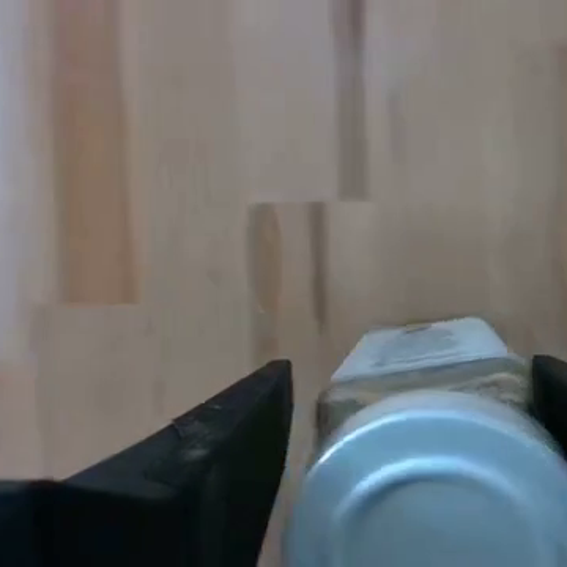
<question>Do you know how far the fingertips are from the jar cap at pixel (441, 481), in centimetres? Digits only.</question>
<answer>4.2</answer>
